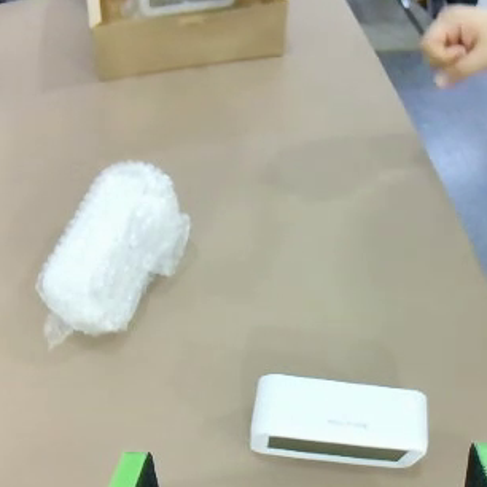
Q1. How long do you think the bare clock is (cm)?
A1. 13.3 centimeters

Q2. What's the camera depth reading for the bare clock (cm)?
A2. 42.3 centimeters

